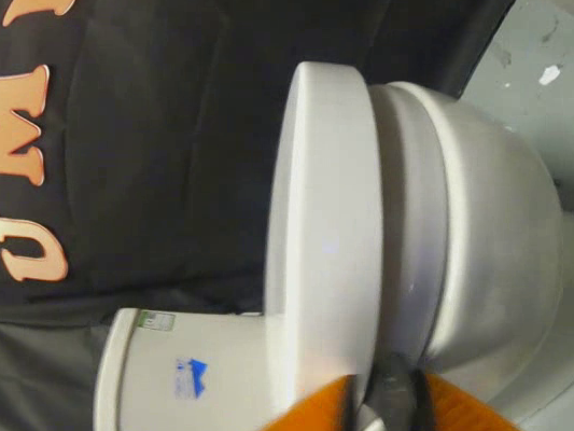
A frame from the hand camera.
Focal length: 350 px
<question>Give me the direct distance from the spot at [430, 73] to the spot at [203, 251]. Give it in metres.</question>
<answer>Roughly 1.016 metres in a straight line.</answer>
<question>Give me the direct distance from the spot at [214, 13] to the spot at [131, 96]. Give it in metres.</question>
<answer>Roughly 0.332 metres in a straight line.</answer>
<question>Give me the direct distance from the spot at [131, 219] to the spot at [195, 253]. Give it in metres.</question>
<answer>Roughly 0.283 metres in a straight line.</answer>
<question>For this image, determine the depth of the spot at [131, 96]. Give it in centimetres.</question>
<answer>Estimated at 87.4 centimetres.</answer>
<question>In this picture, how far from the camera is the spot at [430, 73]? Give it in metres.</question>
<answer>Roughly 0.894 metres.</answer>
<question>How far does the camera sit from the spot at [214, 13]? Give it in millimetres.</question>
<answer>The spot at [214, 13] sits about 755 millimetres away.</answer>
